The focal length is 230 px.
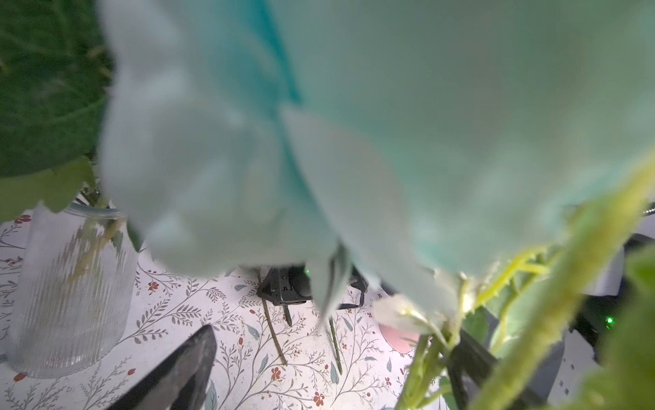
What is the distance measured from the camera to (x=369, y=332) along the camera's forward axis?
50.9cm

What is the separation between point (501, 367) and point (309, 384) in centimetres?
37.7

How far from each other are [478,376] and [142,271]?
42.3 centimetres

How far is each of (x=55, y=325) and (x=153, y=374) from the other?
24.3 centimetres

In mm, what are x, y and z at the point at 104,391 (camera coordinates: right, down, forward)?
(-230, 180, 236)

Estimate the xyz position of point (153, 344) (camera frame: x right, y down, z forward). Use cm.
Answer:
(-21.9, 16.3, 28.6)

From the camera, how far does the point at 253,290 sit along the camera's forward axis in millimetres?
426

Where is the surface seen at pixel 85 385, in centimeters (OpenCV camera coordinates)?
(-24.6, 17.1, 23.2)

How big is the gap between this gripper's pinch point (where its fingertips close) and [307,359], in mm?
352

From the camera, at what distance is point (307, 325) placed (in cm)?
43.7

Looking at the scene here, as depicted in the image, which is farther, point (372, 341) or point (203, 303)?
point (372, 341)

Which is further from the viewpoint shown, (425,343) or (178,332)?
(178,332)

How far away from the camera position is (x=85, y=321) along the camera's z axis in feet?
0.722

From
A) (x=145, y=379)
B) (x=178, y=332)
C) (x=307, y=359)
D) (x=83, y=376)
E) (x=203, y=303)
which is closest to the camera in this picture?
(x=145, y=379)

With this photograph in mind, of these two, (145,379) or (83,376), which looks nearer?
(145,379)

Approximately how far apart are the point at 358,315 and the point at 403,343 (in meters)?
0.112

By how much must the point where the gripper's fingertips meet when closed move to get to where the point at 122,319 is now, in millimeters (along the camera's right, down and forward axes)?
(-241, 75, 175)

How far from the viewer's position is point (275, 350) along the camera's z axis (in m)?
0.368

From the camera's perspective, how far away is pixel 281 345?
14.94 inches

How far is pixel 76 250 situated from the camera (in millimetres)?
190

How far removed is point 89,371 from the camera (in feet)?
0.787

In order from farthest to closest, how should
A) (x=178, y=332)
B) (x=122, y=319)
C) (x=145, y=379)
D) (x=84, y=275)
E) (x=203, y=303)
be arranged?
(x=203, y=303), (x=178, y=332), (x=122, y=319), (x=84, y=275), (x=145, y=379)

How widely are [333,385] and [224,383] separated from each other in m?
0.176

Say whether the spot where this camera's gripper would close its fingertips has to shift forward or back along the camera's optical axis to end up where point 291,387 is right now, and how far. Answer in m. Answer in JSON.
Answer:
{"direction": "forward", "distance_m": 0.247}

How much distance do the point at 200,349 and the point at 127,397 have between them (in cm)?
2.4

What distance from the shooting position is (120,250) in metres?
0.213

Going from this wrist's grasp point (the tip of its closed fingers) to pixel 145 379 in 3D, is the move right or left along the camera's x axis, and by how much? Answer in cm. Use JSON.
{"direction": "left", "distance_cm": 5.2}
